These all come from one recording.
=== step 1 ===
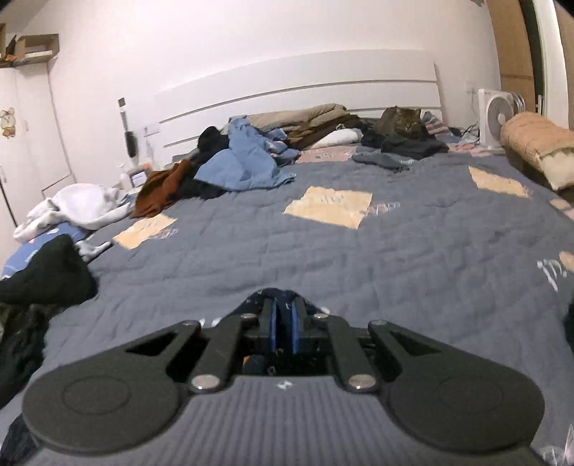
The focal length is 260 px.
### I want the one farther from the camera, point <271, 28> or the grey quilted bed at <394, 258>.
Point <271, 28>, I'd say.

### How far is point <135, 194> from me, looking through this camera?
Approximately 1.22 metres.

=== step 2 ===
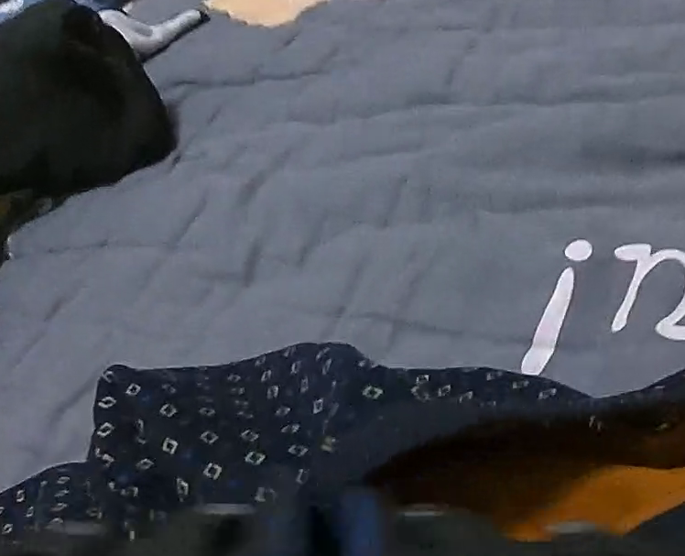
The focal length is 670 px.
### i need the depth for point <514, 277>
About 0.30 metres from the camera.

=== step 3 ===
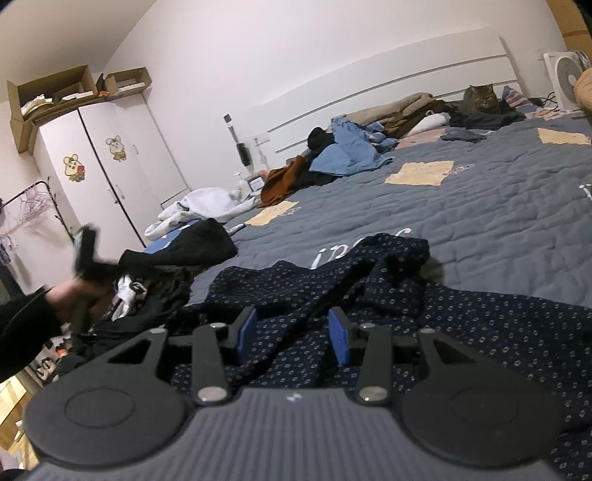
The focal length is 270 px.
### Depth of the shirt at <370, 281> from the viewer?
It's roughly 0.32 metres from the lens.

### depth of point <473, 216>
Looks like 0.41 metres.

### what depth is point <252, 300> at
The camera is 0.41 metres from point <252, 300>.

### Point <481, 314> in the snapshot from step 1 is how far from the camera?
It's 0.27 metres away.

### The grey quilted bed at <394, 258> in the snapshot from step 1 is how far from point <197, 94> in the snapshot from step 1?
Straight line: 1.51 metres.

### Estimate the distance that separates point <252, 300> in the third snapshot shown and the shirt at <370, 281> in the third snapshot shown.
Close to 0.19 metres.

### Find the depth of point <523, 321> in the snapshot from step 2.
The camera is 0.28 metres from point <523, 321> in the snapshot from step 2.

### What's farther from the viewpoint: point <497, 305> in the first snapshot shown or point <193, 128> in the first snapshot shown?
Point <193, 128> in the first snapshot shown is deeper.

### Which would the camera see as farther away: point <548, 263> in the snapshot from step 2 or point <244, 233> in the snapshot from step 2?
The more distant is point <244, 233> in the snapshot from step 2.

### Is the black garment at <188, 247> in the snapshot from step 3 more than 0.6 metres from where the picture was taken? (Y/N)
Y

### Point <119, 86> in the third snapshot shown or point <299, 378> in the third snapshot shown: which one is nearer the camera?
Point <299, 378> in the third snapshot shown is closer.

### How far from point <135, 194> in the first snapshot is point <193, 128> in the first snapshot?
It's about 0.58 metres.

